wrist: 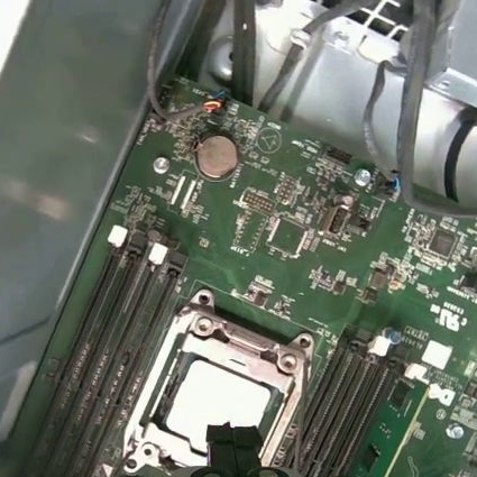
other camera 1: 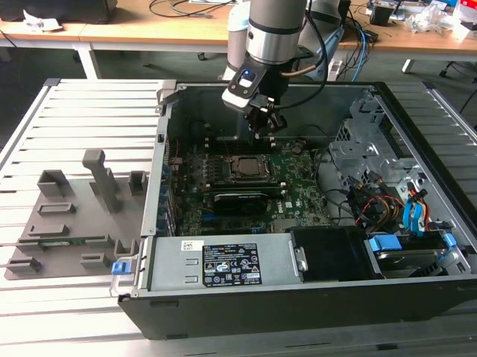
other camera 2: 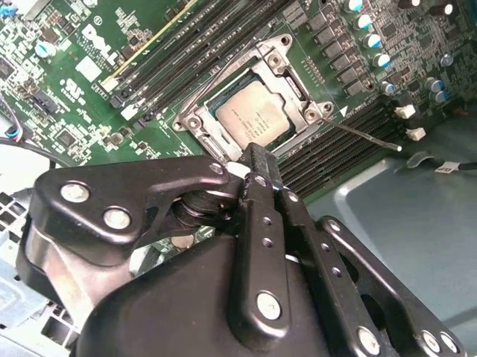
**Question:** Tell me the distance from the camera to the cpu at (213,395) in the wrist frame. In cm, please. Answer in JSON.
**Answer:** {"estimate_cm": 22.4}

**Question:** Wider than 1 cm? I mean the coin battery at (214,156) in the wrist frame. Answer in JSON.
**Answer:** {"estimate": true}

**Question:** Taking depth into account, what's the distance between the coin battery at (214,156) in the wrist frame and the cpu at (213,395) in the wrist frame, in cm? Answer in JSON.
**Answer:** {"estimate_cm": 11.9}

